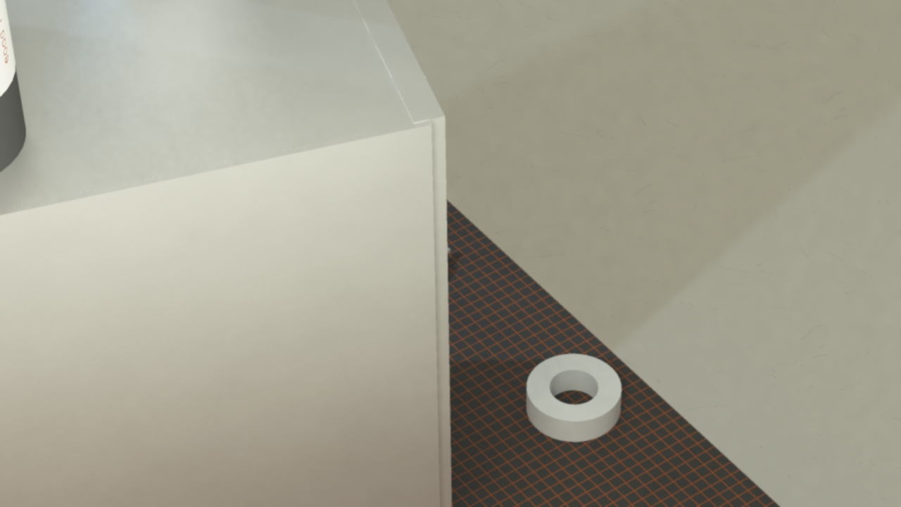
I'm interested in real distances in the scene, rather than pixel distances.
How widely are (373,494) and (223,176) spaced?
0.25 m

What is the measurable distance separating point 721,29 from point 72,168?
2.41 m

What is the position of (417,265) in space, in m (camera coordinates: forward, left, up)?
(1.224, 0.017, -0.006)

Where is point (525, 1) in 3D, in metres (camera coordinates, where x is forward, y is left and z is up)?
(3.528, -0.108, 0.365)

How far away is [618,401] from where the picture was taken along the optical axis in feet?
5.20

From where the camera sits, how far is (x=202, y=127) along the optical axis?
1.17 metres

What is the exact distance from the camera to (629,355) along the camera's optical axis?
298.6cm

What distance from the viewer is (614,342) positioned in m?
3.00

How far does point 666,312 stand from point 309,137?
1.92 m

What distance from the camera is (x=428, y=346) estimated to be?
1.26 metres

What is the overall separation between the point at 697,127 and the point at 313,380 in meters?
2.11

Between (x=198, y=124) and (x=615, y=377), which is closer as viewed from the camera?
(x=198, y=124)

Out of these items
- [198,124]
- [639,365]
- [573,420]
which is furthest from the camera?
[639,365]

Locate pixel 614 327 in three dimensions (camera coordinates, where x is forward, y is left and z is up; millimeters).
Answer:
(3024, -204, -91)

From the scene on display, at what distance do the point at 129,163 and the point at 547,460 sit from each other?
0.50 meters

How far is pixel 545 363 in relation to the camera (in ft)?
5.28

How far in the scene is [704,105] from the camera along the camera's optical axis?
10.973 feet

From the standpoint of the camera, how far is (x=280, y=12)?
1234mm

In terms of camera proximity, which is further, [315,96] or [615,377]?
[615,377]

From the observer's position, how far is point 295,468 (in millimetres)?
1293

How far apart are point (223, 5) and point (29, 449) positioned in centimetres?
24.4

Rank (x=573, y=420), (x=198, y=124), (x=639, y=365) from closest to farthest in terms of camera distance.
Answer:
(x=198, y=124)
(x=573, y=420)
(x=639, y=365)
